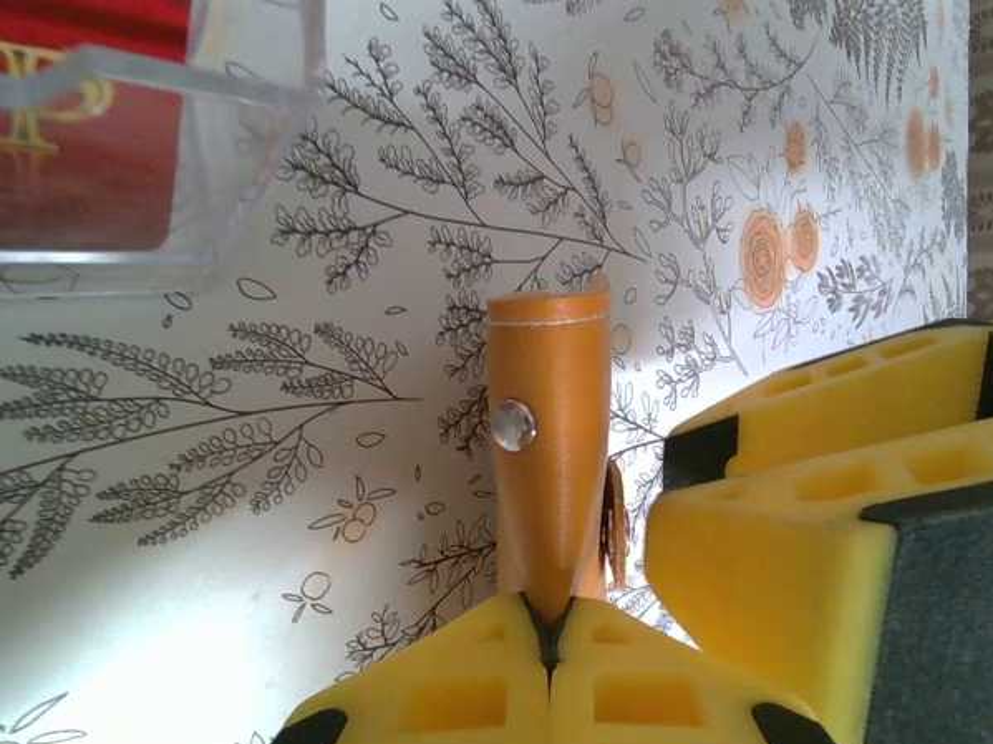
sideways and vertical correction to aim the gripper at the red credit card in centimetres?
Left 6cm, up 6cm
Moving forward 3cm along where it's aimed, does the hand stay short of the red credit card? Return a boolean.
False
